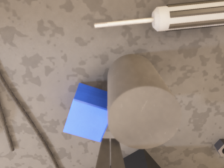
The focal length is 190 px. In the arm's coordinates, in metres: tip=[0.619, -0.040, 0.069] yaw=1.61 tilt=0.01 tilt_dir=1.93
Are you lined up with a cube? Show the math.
Cube: pixel (88, 113)
Spot straight below the gripper: (109, 102)
Error right in the image ≈ -0.017 m
Error up in the image ≈ 0.009 m (as if seen from straight overhead; perspective puts the point's pixel below the landing spot)
Image right, in the arm's axes = (cos(yaw), sin(yaw)) = (cos(1.61), sin(1.61)) = (-0.039, 0.999)
Image up, in the arm's axes = (-sin(yaw), cos(yaw)) = (-0.999, -0.039)
Move = error right × image right + error up × image up = -0.017 × (-0.039, 0.999) + 0.009 × (-0.999, -0.039) = (-0.008, -0.017) m
Target = tip + move = (0.619, -0.040) + (-0.008, -0.017) = (0.611, -0.057) m
Length of the move = √((-0.008)² + (-0.017)²) = 0.019 m
Lined up (within 0.02 m)? 0.019 < 0.02, so yes
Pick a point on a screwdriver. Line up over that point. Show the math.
Screwdriver: pixel (188, 15)
Spot straight below the gripper: (109, 102)
Error right in the image ≈ 0.056 m
Error up in the image ≈ 0.081 m
Image right, in the arm's axes = (cos(yaw), sin(yaw)) = (cos(1.61), sin(1.61)) = (-0.039, 0.999)
Image up, in the arm's axes = (-sin(yaw), cos(yaw)) = (-0.999, -0.039)
Move = error right × image right + error up × image up = 0.056 × (-0.039, 0.999) + 0.081 × (-0.999, -0.039) = (-0.083, 0.053) m
Target = tip + move = (0.619, -0.040) + (-0.083, 0.053) = (0.536, 0.013) m
Length of the move = √((-0.083)² + 0.053²) = 0.098 m
Lined up before moving (within 0.02 m)? 0.098 ≥ 0.02, so no
